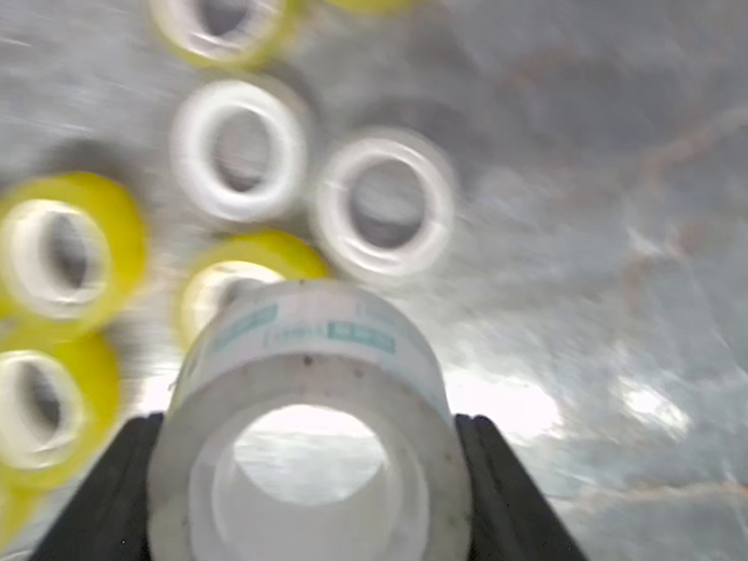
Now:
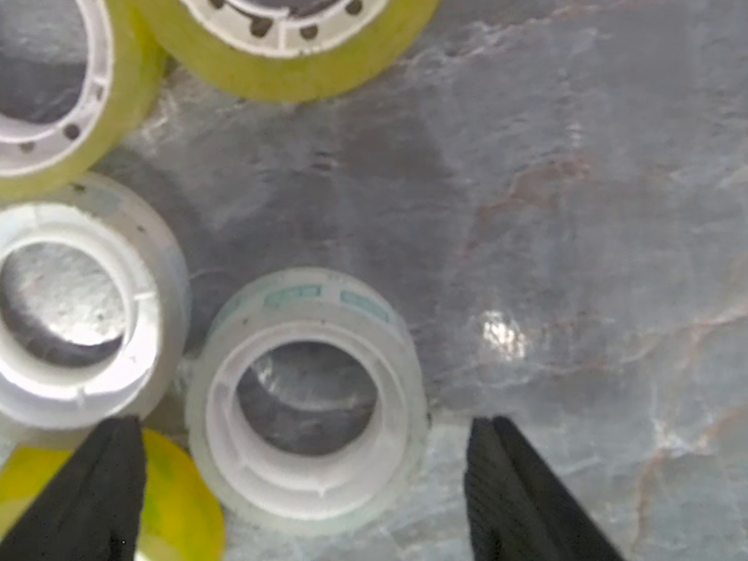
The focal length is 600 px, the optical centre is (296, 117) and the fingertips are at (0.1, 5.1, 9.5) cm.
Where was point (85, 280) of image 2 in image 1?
[254, 138]
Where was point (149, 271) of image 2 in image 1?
[292, 125]
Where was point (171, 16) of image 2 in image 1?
out of view
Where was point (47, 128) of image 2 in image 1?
[241, 38]
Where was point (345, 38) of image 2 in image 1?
out of view
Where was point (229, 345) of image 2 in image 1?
[338, 166]
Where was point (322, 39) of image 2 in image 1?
out of view
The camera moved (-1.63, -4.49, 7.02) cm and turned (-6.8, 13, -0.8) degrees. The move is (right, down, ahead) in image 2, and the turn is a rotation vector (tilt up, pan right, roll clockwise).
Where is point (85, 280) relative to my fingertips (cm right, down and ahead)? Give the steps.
In image 1: (254, 138)
Lens distortion: small
Corrected for the turn = (254, 138) rotated by (6.8, -13, 0.8) degrees = (112, 64)
Disparity in y = 64 - 280 = -216 px
Pixels from centre = 64 - 117 = -53 px
Depth = (focal length · move down - pixels from centre · move ahead) / disparity = (600 · (-4.49) - (-53) · 7.02) / (-216) = (-2694 - (-372.06)) / (-216) = -2321.94 / (-216) = 10.7 cm
Right of the camera ≈ -3.8 cm
Down from the camera ≈ 2.7 cm
From the fingertips = (right, down, depth) - fingertips = (-3.8, 2.7, 10.7) - (0.1, 5.1, 9.5) = (-3.9, -2.4, 1.2) cm
Would the fingertips close on that exact spot? no
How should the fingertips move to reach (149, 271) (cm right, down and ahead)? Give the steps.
In image 1: (292, 125)
Lens distortion: small
Corrected for the turn = (292, 125) rotated by (6.8, -13, 0.8) degrees = (153, 51)
Disparity in y = 51 - 271 = -220 px
Pixels from centre = 51 - 117 = -66 px
Depth = (focal length · move down - pixels from centre · move ahead) / disparity = (600 · (-4.49) - (-66) · 7.02) / (-220) = (-2694 - (-463.32)) / (-220) = -2230.68 / (-220) = 10.1 cm
Right of the camera ≈ -2.5 cm
Down from the camera ≈ 2.4 cm
From the fingertips = (right, down, depth) - fingertips = (-2.5, 2.4, 10.1) - (0.1, 5.1, 9.5) = (-2.6, -2.7, 0.6) cm
Would the fingertips close on that exact spot? no
